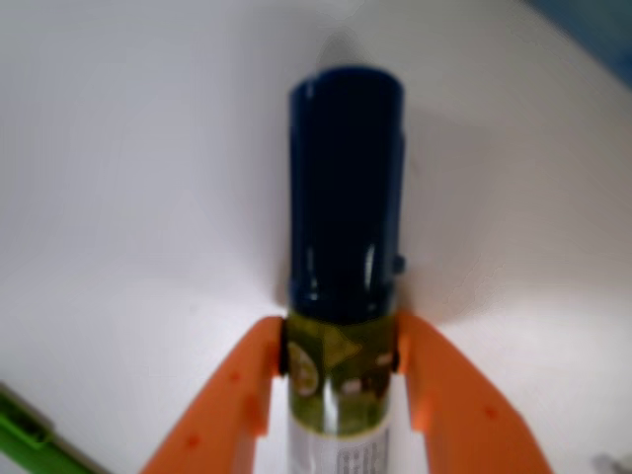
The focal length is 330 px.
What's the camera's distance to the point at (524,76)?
approx. 9.8 centimeters

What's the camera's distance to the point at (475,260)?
approx. 11.8 centimeters

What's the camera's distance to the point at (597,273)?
approx. 11.3 centimeters

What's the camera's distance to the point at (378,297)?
approx. 8.1 centimeters

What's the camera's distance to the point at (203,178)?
approx. 11.6 centimeters

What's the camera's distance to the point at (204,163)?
approx. 11.4 centimeters

